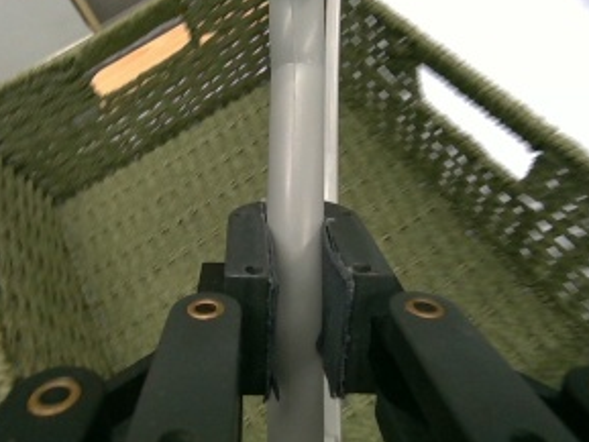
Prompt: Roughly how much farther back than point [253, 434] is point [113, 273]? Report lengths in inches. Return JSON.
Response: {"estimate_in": 2.6}

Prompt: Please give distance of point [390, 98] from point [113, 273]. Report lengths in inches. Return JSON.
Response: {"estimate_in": 9.1}

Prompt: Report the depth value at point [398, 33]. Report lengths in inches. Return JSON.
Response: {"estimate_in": 9.6}

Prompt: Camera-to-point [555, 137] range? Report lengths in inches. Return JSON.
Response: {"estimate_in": 7.6}

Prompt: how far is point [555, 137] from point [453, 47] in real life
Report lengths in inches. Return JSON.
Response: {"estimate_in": 8.5}

